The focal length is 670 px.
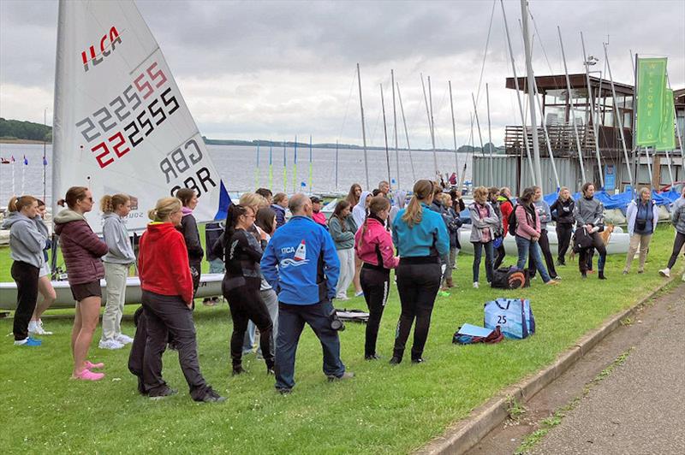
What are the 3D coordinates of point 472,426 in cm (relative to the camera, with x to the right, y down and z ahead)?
(99, 152, 507)

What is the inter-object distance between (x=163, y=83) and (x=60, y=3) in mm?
1756

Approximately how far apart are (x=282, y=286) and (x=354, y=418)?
1.38 meters

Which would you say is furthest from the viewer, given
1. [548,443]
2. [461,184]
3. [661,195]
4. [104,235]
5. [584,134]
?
[461,184]

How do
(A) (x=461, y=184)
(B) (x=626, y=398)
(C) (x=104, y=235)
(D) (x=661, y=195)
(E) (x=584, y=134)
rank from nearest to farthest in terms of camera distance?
(B) (x=626, y=398), (C) (x=104, y=235), (D) (x=661, y=195), (E) (x=584, y=134), (A) (x=461, y=184)

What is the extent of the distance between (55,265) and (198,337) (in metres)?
2.29

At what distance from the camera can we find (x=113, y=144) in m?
8.73

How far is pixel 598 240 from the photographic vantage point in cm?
1262

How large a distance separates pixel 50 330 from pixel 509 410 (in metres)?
6.52

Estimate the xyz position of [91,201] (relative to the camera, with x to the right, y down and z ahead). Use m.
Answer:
(-2.59, -0.27, 6.85)

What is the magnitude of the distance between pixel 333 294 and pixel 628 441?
8.69ft

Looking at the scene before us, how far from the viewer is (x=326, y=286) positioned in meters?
5.91

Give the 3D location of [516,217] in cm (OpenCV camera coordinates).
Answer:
(311, -18, 1189)

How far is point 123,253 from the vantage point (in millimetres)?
7688

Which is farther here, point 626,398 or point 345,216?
point 345,216

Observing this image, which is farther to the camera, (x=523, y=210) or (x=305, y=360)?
(x=523, y=210)

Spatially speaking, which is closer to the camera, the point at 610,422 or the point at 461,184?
the point at 610,422

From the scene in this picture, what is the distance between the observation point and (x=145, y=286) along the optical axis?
5.75 meters

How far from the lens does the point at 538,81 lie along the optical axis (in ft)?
109

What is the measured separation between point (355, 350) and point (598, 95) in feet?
94.9

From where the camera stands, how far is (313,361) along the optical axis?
7043mm

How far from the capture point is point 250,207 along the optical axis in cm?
648

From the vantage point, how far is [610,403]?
5.95 meters
